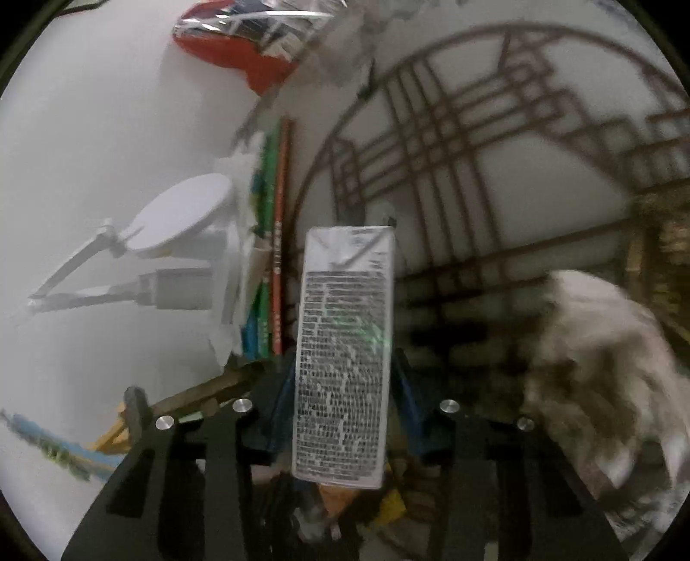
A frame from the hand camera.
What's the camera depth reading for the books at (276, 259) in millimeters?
About 265mm.
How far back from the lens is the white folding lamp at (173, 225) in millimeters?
About 239mm.
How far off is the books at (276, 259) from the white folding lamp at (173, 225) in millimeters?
About 127mm.
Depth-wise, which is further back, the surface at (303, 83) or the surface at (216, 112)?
The surface at (216, 112).
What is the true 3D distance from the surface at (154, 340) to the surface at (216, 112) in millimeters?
About 554mm.
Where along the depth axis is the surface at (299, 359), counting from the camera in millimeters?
About 104mm.
